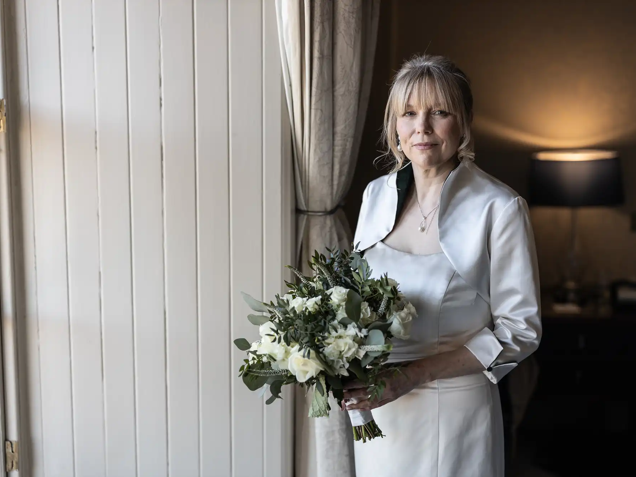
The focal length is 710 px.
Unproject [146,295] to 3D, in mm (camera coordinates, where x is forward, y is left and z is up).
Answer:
(2428, 581, -195)

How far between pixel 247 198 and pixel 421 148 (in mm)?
716

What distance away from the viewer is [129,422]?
2.47 meters

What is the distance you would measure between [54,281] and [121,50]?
0.80m

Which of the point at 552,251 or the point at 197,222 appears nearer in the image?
the point at 197,222

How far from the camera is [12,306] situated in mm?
2388

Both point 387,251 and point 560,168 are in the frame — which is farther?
point 560,168

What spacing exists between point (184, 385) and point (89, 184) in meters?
0.76

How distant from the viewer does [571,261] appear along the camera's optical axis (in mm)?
2841

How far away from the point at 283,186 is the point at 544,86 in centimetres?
114

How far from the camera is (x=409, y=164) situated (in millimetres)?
2137

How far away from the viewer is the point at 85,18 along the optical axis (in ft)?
7.63

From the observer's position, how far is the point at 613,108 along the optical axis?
2.76m

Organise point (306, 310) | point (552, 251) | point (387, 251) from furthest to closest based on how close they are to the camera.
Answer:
point (552, 251) → point (387, 251) → point (306, 310)

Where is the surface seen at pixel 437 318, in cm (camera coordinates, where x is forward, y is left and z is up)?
(189, -32, -21)

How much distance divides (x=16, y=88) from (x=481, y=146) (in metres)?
1.71

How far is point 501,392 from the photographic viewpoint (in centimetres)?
291

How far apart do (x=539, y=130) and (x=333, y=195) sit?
91cm

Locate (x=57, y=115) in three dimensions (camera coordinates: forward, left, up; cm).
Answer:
(236, 86, 41)

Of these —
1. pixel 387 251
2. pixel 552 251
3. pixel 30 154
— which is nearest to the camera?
pixel 387 251

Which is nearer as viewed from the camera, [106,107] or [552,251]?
[106,107]

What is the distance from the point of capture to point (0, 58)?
2.29 meters

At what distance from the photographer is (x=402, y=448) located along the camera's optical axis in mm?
1954
